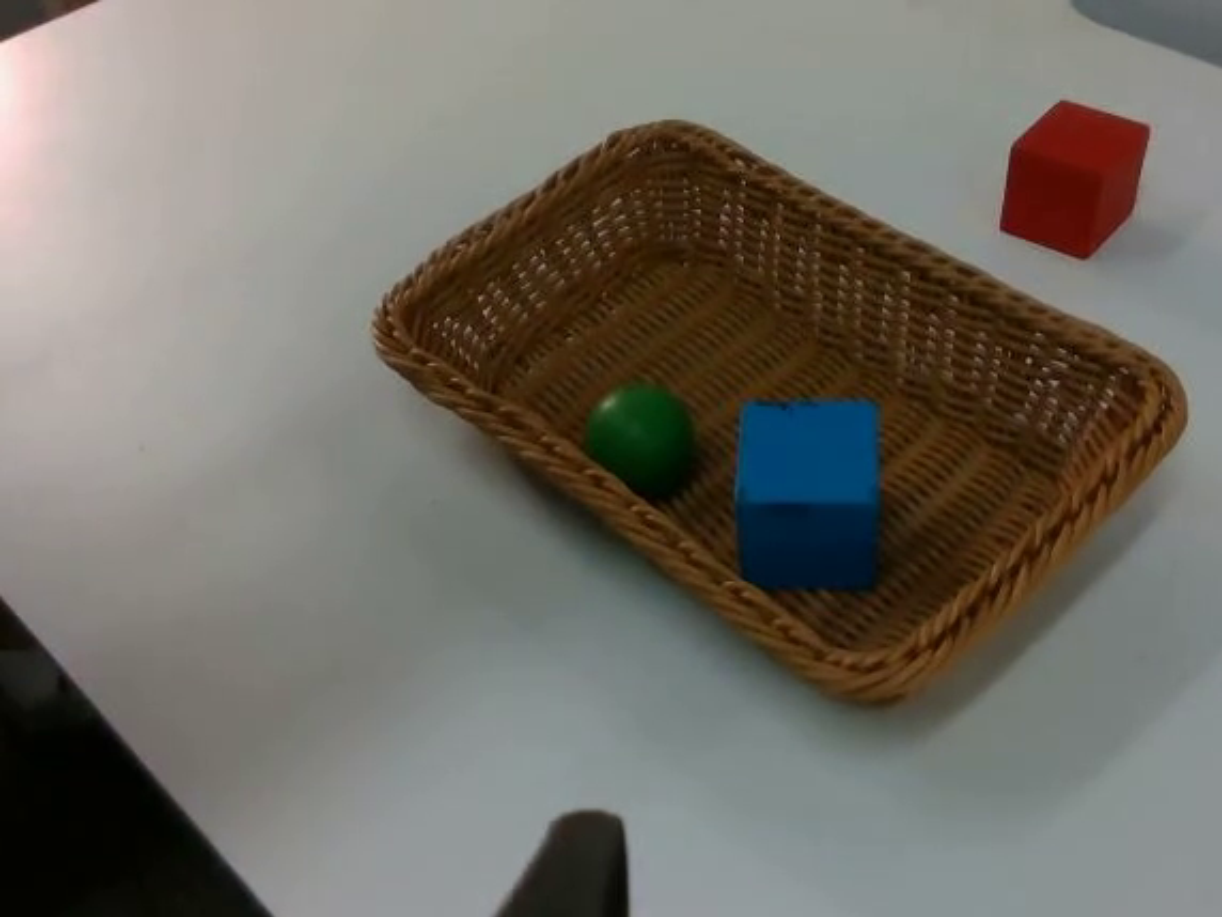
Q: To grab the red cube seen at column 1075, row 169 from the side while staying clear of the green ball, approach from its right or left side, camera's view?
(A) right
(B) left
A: A
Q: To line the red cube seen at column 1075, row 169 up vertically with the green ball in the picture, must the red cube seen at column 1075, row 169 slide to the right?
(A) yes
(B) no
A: B
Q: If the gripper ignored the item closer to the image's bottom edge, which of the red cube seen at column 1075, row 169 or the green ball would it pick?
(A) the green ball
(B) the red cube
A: B
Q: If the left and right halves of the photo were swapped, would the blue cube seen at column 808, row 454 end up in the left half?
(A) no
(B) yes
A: B
